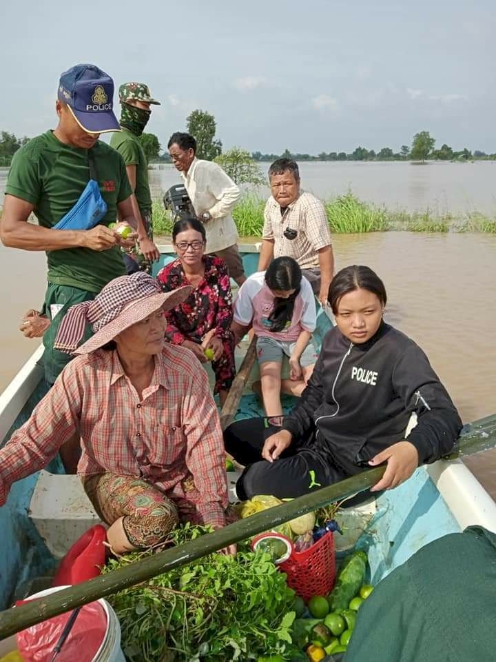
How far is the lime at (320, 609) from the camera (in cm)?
218.0
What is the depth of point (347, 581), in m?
2.297
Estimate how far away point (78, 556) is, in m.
2.066
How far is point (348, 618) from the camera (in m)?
2.111
